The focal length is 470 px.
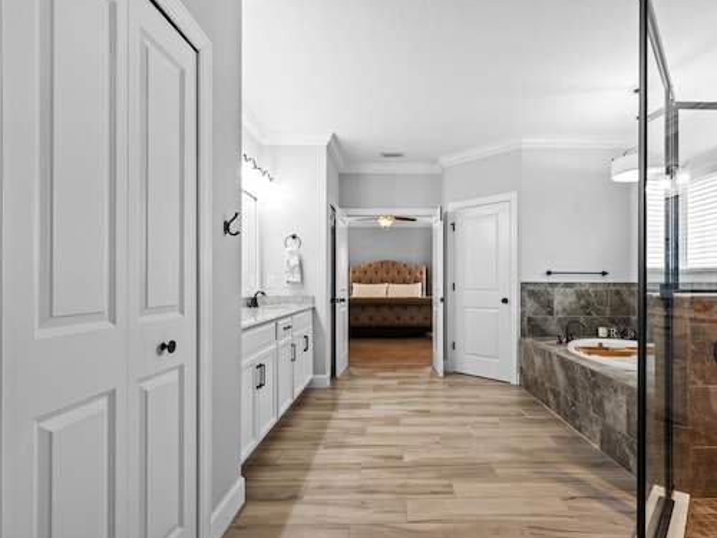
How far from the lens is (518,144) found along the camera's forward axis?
4620 mm

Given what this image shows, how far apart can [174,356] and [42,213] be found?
67 cm

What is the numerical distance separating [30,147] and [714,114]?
6.89ft

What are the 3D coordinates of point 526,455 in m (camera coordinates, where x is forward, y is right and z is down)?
(2.65, 1.00, 1.10)

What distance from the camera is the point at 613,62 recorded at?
2.96 meters

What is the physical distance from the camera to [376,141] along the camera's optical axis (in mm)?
4719

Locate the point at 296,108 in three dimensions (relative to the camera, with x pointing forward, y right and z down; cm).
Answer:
(392, -50, -132)

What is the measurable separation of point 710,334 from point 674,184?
562 millimetres

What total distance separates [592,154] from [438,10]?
2914mm

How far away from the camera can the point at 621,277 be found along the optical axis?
14.8 feet

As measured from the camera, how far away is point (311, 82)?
134 inches

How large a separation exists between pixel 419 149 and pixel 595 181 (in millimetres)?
1845

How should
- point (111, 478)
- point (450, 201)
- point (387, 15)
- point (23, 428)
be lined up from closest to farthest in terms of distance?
point (23, 428) → point (111, 478) → point (387, 15) → point (450, 201)

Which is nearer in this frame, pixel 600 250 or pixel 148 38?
pixel 148 38

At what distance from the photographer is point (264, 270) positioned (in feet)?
15.0

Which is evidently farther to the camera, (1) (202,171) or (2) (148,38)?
(1) (202,171)

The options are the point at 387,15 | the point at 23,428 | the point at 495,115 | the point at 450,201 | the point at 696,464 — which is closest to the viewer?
the point at 23,428

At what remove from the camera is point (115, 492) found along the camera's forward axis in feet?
4.07

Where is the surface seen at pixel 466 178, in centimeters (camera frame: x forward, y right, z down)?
(513, 122, -100)

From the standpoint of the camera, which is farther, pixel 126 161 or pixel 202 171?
pixel 202 171

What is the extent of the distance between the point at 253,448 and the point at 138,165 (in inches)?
69.8

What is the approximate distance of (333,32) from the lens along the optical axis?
8.91 feet

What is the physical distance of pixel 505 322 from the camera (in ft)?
15.4
